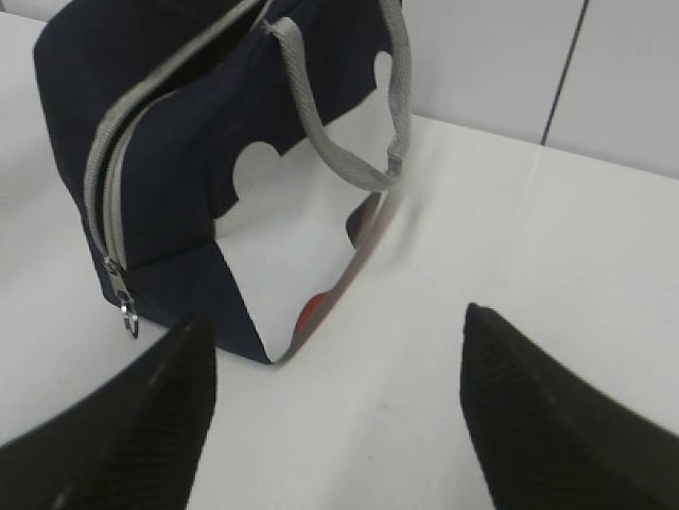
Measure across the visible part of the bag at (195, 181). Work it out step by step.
Physical size: about 18.8 cm
Edge pixels: (64, 181), (396, 181)
Size in pixels = 396 - 64 = 332 px
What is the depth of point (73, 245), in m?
0.42
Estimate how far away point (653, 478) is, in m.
0.06
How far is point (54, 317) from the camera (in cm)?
37.3
